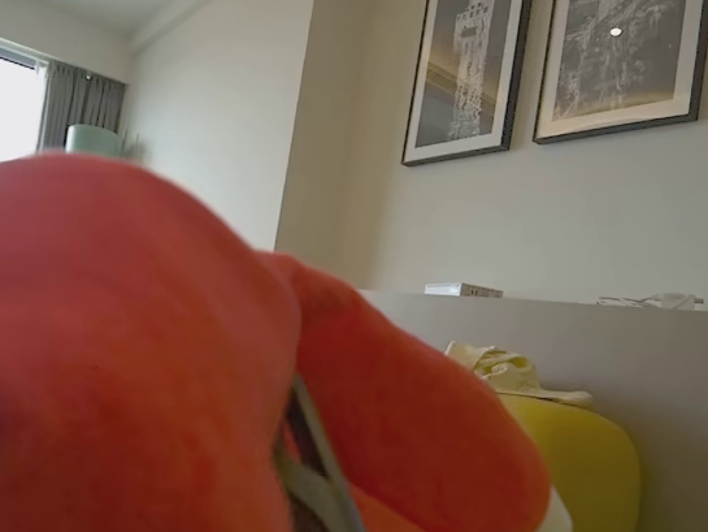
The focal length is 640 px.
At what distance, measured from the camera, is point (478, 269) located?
1.866 m

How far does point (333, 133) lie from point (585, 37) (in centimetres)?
90.8

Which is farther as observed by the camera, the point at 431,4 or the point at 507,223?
the point at 431,4

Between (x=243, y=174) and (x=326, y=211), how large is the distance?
35.6cm

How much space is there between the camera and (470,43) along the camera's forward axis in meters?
2.057

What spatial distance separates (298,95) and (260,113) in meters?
0.219

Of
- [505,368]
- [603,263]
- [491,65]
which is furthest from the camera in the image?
[491,65]

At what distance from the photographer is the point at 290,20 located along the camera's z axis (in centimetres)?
239.0

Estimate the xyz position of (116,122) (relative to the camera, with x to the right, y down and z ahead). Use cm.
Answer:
(-135.5, -82.3, 355.8)

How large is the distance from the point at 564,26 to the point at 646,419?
109.6 centimetres

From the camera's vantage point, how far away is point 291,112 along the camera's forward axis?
89.76 inches

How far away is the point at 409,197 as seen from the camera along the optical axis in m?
2.120

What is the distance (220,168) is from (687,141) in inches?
64.51

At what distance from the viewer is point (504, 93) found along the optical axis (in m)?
1.917

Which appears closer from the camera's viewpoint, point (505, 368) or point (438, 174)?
point (505, 368)

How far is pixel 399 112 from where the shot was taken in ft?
7.351

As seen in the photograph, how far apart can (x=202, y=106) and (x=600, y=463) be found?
2273 millimetres

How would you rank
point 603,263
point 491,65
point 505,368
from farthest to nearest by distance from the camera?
point 491,65 > point 603,263 > point 505,368

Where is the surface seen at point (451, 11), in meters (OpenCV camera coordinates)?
(0.303, -0.811, 2.146)

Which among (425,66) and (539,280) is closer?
(539,280)

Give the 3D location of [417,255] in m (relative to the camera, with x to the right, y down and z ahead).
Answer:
(0.189, -0.031, 2.044)

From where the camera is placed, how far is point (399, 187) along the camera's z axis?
7.104 ft

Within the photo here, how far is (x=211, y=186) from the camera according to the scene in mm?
2592
